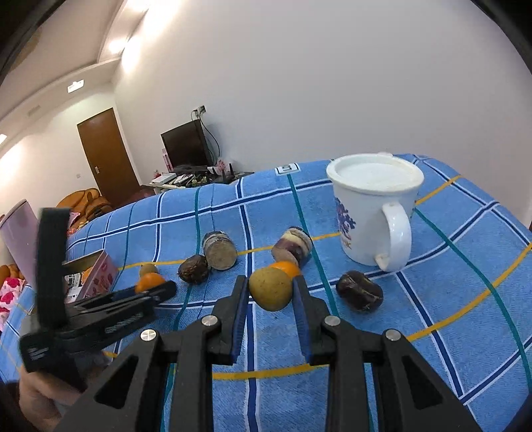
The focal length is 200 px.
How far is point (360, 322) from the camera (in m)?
0.147
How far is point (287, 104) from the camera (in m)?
1.070
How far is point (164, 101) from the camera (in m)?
1.755
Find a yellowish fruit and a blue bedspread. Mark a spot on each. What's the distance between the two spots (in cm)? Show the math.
Yellowish fruit: pixel (270, 285), depth ~ 11.0 cm
Blue bedspread: pixel (159, 228), depth ~ 30.9 cm
Offset across the image ~ 18.7 cm
Depth offset = 30.9 - 11.0 = 19.9 cm
Straight-line distance = sqrt(offset across the image**2 + depth offset**2) = sqrt(18.7**2 + 19.9**2) = 27.3 cm
